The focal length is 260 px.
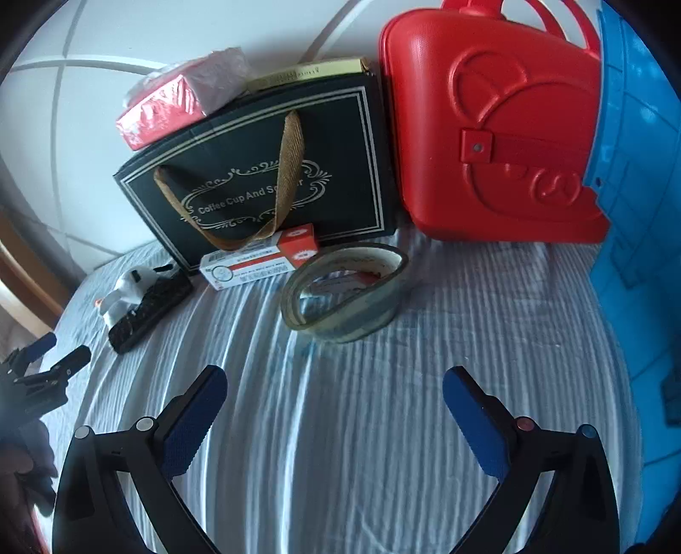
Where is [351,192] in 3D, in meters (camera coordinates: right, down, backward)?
(0.016, -0.096, -0.244)

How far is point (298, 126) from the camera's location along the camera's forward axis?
0.179 metres

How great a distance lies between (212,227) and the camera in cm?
26.1

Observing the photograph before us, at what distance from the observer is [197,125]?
166 millimetres

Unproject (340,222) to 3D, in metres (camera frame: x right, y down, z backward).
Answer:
(0.005, -0.074, -0.272)

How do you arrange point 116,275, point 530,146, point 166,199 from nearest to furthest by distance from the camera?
1. point 530,146
2. point 166,199
3. point 116,275

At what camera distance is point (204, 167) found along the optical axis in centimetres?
20.2

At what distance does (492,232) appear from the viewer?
0.740 feet

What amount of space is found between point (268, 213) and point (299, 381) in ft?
0.545

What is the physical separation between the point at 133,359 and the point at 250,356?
0.193 meters

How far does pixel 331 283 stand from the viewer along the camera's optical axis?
25.5 cm

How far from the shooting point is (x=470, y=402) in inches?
3.29

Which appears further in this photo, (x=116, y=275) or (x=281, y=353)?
(x=116, y=275)

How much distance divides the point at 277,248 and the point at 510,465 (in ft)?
0.847

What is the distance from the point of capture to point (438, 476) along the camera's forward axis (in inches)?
5.82

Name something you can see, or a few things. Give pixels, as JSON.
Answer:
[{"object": "squashed tape ring", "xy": [345, 293]}, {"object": "blue container", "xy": [637, 212]}]

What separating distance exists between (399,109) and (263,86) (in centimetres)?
11.8

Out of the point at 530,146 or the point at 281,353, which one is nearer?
the point at 530,146
